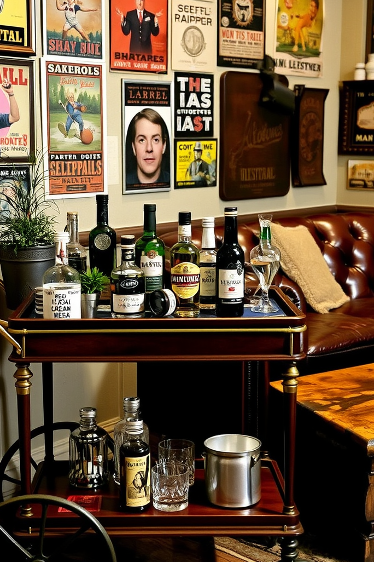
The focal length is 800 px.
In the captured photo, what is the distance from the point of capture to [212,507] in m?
2.47

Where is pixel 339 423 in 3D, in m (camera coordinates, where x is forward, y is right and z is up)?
(2.76, 0.52, -0.49)

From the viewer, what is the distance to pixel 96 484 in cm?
259

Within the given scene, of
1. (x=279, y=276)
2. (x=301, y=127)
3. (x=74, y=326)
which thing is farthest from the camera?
(x=301, y=127)

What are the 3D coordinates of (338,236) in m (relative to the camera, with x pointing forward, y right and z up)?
(4.55, 0.85, 0.25)

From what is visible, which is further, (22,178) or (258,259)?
(22,178)

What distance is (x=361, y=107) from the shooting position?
5108 millimetres

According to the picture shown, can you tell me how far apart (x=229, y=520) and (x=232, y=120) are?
2557 millimetres

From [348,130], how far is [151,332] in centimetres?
328

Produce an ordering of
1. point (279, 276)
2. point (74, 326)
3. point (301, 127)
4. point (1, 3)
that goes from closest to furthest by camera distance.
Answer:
point (74, 326) < point (1, 3) < point (279, 276) < point (301, 127)

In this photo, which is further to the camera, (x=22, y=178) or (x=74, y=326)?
(x=22, y=178)

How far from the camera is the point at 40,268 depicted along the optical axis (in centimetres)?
294

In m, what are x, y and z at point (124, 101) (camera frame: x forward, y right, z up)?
(3.81, -0.30, 0.85)

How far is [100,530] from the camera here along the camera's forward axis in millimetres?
2298

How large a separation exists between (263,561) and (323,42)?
3.31m

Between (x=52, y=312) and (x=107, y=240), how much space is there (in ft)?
1.77

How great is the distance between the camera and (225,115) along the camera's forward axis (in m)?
4.36

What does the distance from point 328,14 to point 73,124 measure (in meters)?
2.19

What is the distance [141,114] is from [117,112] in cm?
16

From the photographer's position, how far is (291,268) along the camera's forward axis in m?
4.11

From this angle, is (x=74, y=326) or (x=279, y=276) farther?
(x=279, y=276)

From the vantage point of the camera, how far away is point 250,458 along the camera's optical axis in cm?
244

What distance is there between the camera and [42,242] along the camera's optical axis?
299 cm
